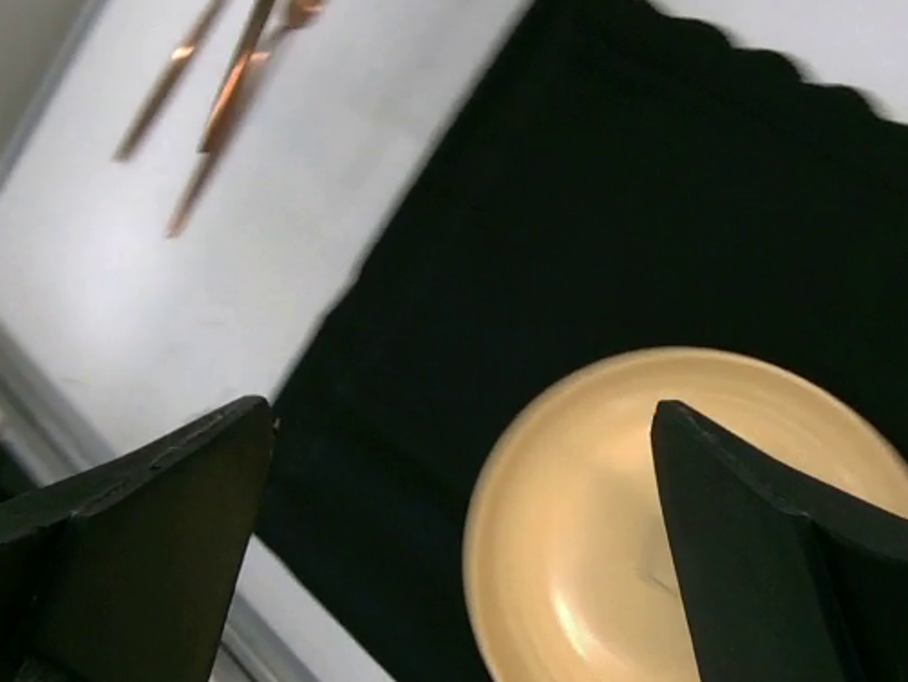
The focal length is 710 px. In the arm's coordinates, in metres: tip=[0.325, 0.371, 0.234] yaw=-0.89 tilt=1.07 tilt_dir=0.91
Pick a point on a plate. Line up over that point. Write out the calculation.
Plate: at (615, 547)
Where the gripper would land: (647, 426)
Error right in the picture ≈ -0.016 m
Error up in the picture ≈ -0.056 m
Picture right, in the arm's axes = (cos(yaw), sin(yaw)) = (cos(-0.89), sin(-0.89)) = (0.629, -0.777)
Picture up, in the arm's axes = (-sin(yaw), cos(yaw)) = (0.777, 0.629)
Move = error right × picture right + error up × picture up = -0.016 × (0.629, -0.777) + (-0.056) × (0.777, 0.629) = (-0.054, -0.023) m
Goal = tip + move = (0.325, 0.371) + (-0.054, -0.023) = (0.271, 0.348) m
Length of the move = √((-0.054)² + (-0.023)²) = 0.059 m
Lined up to begin with (within 0.02 m)? 0.059 ≥ 0.02, so no
